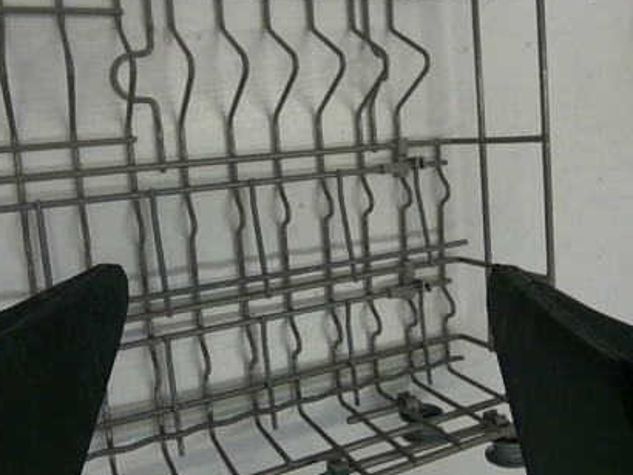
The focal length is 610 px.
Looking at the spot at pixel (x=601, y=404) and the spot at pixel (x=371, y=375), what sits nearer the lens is the spot at pixel (x=601, y=404).
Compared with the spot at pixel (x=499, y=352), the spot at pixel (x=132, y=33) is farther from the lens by 0.187 m.
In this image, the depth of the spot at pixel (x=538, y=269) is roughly 0.466 m.
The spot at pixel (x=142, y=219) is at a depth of 0.339 m.
